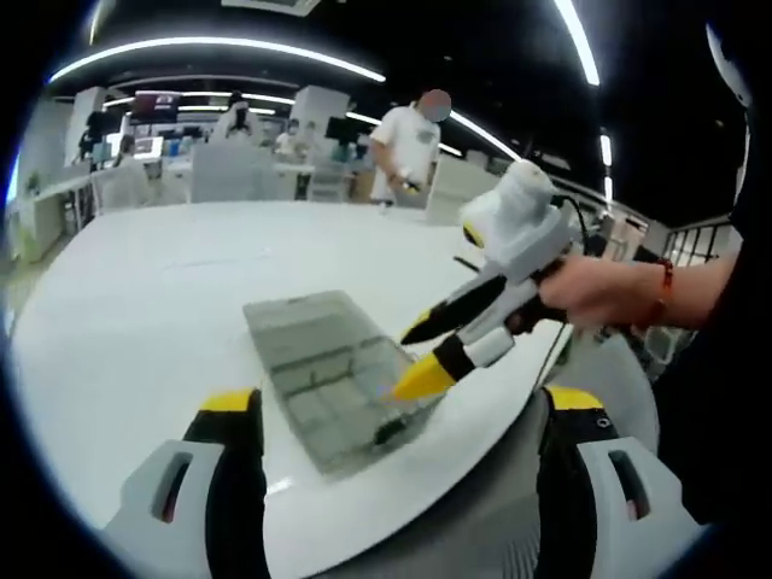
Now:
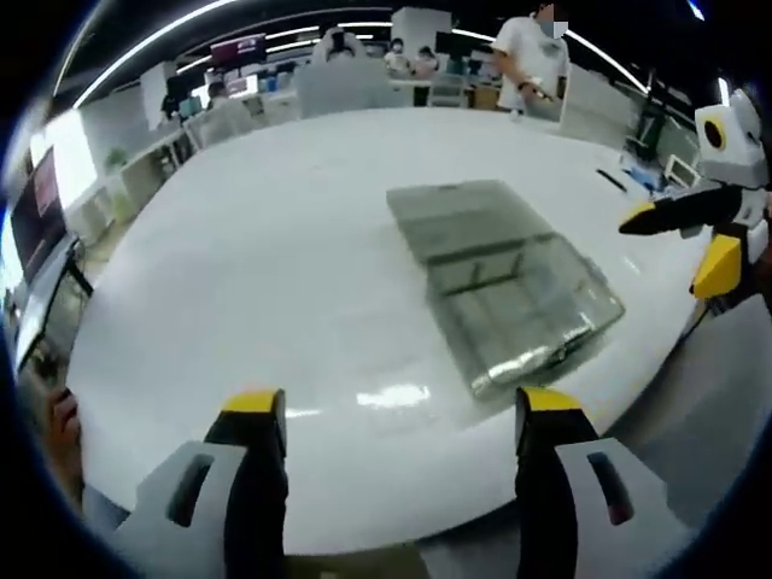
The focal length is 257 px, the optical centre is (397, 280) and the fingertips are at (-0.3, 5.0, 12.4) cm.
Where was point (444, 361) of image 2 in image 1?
[292, 444]
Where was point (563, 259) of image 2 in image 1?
[390, 357]
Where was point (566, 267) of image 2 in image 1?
[393, 362]
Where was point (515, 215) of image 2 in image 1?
[348, 323]
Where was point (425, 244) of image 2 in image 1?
[271, 353]
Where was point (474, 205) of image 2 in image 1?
[316, 315]
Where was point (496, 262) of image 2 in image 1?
[330, 365]
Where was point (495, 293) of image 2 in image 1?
[331, 390]
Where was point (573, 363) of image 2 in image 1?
[407, 438]
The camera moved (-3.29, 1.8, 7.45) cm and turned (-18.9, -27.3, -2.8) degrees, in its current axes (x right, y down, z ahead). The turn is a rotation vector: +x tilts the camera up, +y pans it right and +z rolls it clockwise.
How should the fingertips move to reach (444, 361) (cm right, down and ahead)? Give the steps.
In image 1: (292, 444)
Lens distortion: too large to triangulate
Depth by eye ≈ 19.5 cm
Right of the camera ≈ 3.8 cm
Down from the camera ≈ 6.4 cm
Offset = (right, down, depth) - fingertips = (3.8, 6.4, 19.5) - (-0.3, 5.0, 12.4) = (4.1, 1.4, 7.1) cm
Between the fingers? no
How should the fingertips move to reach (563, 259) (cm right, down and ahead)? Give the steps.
In image 1: (390, 357)
Lens distortion: too large to triangulate
Depth by eye ≈ 23.3 cm
Right of the camera ≈ 17.9 cm
Down from the camera ≈ -2.2 cm
Offset = (right, down, depth) - fingertips = (17.9, -2.2, 23.3) - (-0.3, 5.0, 12.4) = (18.2, -7.2, 10.9) cm
Between the fingers? no
